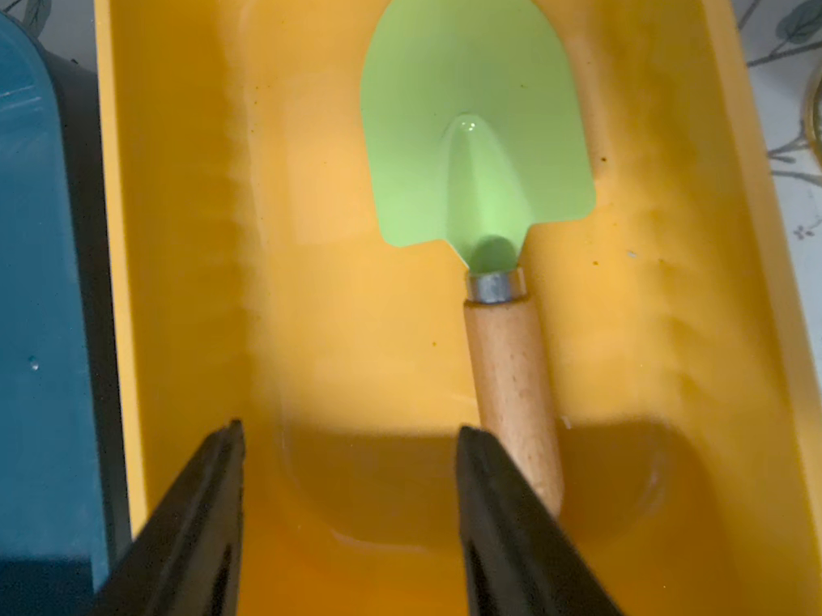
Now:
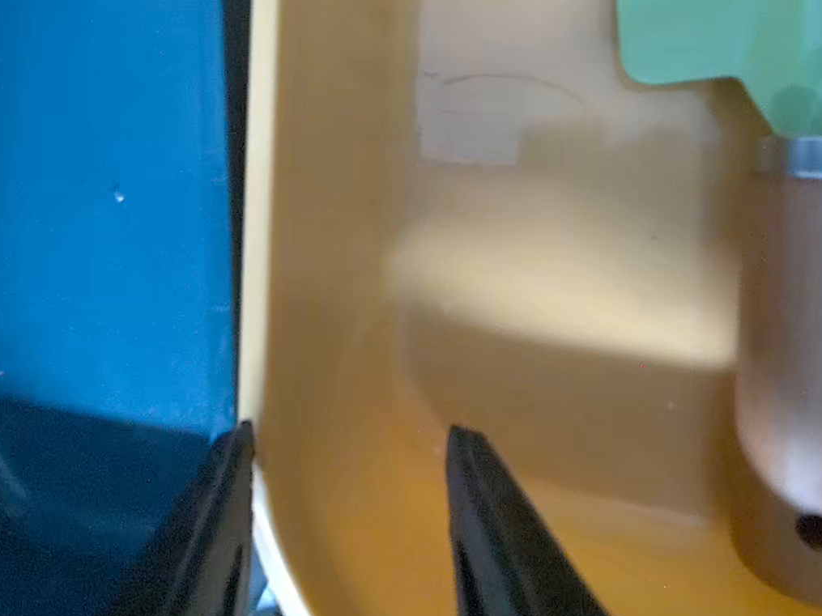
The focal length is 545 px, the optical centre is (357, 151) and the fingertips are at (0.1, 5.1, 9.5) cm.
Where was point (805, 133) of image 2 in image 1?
[485, 271]
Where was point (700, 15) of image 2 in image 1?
[420, 198]
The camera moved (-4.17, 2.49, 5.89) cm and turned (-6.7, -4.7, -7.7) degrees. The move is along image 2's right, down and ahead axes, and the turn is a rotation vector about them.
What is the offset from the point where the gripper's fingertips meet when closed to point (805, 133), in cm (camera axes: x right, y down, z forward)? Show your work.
Match in image 1: (485, 271)
Lens distortion: small
Corrected for the turn = (485, 271) rotated by (6.7, 4.7, 7.7) degrees = (517, 227)
Disparity in x = 517 - 805 = -288 px
Pixels from centre = 517 - 357 = 160 px
Depth = (focal length × move right - pixels from centre × move ahead) / disparity = (545 × (-4.17) - 160 × 5.89) / (-288) = (-2272.65 - 942.4) / (-288) = -3215.05 / (-288) = 11.2 cm
Right of the camera = (x - centre x) × depth / focal length = (805 - 357) × 11.2 / 545 = 9.2 cm
Down from the camera = (y - centre y) × depth / focal length = (133 - 151) × 11.2 / 545 = -0.4 cm
From the fingertips = (right, down, depth) - fingertips = (9.2, -0.4, 11.2) - (0.1, 5.1, 9.5) = (9.1, -5.5, 1.7) cm
Between the fingers? no
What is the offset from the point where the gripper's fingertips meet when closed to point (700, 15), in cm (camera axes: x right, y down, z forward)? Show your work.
Match in image 1: (420, 198)
Lens distortion: small
Corrected for the turn = (420, 198) rotated by (6.7, 4.7, 7.7) degrees = (463, 146)
Disparity in x = 463 - 700 = -237 px
Pixels from centre = 463 - 357 = 106 px
Depth = (focal length × move right - pixels from centre × move ahead) / disparity = (545 × (-4.17) - 106 × 5.89) / (-237) = (-2272.65 - 624.34) / (-237) = -2896.99 / (-237) = 12.2 cm
Right of the camera ≈ 7.7 cm
Down from the camera ≈ -2.8 cm
From the fingertips = (right, down, depth) - fingertips = (7.7, -2.8, 12.2) - (0.1, 5.1, 9.5) = (7.6, -7.9, 2.7) cm
Between the fingers? no
